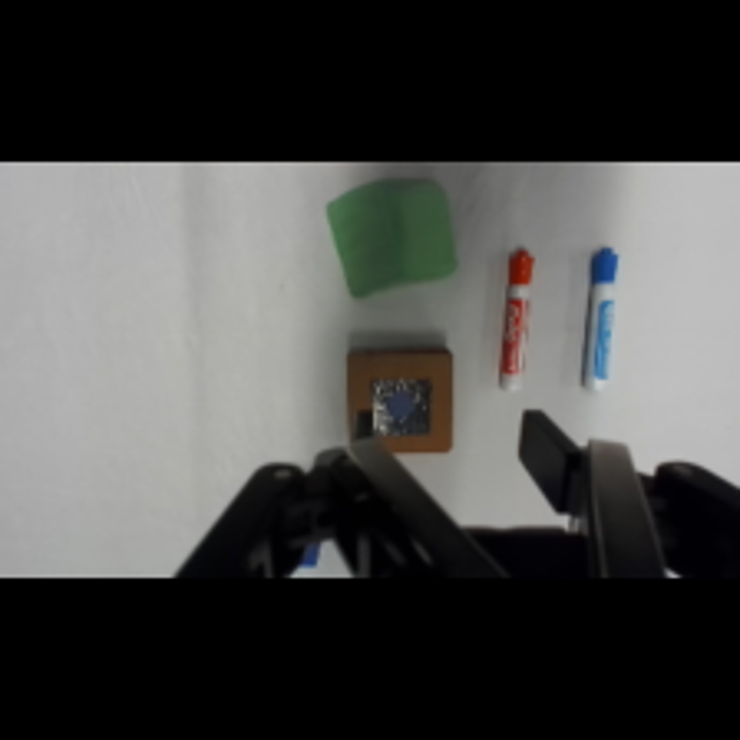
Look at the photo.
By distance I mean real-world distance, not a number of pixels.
distance from point (x=573, y=374) to point (x=67, y=206) - 49 cm.
estimated 3D distance, point (x=21, y=550) to point (x=64, y=460) - 11 cm.
brown block (x, y) - (x=401, y=398)
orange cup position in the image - Orange cup not found.
the red marker range from camera - 36 cm.
